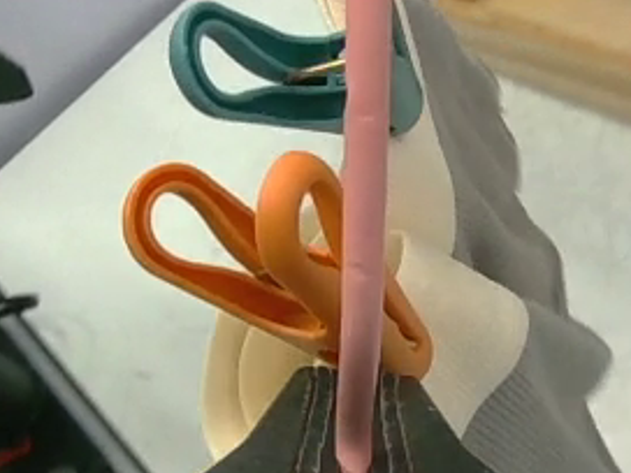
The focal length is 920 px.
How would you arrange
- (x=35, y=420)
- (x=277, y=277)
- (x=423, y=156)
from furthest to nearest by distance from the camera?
(x=35, y=420) → (x=423, y=156) → (x=277, y=277)

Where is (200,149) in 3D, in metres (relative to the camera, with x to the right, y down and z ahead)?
(-0.093, -0.071, 0.760)

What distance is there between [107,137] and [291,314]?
714 mm

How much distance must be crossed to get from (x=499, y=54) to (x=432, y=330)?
518mm

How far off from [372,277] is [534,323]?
63 millimetres

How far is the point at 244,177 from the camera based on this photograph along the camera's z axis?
2.359 ft

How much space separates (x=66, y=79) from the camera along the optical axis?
880mm

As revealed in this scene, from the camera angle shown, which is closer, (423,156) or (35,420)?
(423,156)

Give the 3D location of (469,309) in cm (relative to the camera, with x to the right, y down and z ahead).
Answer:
(2.7, 1.3, 16.0)

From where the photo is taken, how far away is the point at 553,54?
596mm

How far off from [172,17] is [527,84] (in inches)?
15.44

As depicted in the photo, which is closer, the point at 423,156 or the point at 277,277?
the point at 277,277

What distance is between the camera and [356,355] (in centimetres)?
11.1

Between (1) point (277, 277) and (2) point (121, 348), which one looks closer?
(1) point (277, 277)

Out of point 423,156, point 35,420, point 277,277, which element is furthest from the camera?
point 35,420

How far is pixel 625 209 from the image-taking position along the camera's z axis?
55.6 cm

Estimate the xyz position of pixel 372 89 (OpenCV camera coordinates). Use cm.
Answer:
(0.6, -1.6, 10.0)

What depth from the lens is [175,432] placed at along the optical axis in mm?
603

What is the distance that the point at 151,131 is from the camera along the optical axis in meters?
0.802

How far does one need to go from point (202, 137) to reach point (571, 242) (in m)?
0.337

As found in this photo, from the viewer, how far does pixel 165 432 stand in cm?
60.6

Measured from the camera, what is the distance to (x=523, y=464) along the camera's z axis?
0.514ft

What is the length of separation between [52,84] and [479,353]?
0.783m
